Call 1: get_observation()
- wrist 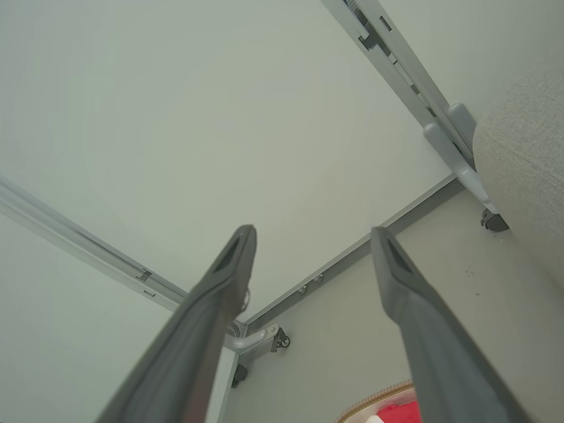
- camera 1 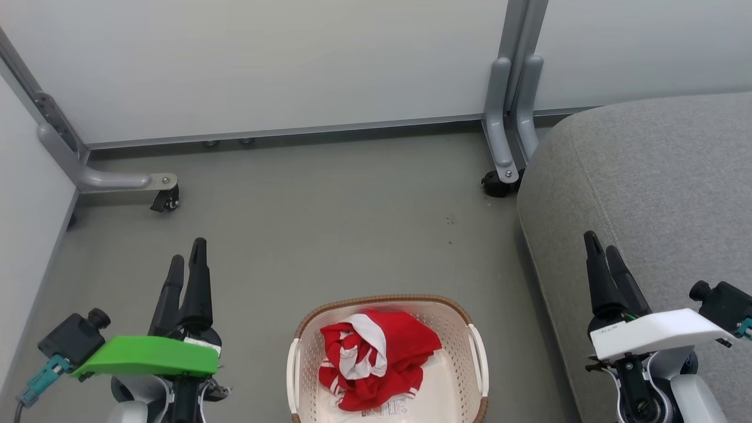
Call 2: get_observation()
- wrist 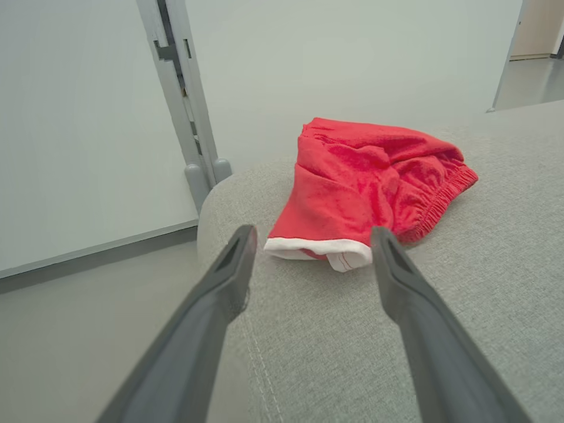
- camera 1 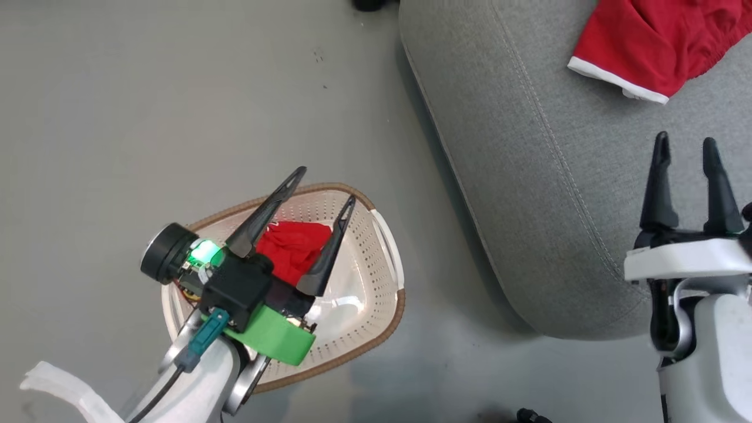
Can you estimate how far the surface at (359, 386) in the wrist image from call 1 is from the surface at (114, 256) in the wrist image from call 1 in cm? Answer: 85.4 cm.
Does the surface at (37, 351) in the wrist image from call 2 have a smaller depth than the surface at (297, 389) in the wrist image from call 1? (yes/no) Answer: Yes.
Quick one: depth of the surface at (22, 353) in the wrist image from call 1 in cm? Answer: 66.1 cm.
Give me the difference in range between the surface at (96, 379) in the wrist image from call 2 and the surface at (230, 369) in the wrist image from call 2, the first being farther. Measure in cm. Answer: 30.8 cm.
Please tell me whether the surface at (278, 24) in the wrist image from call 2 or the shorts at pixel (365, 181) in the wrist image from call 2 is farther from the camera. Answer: The surface at (278, 24) in the wrist image from call 2.
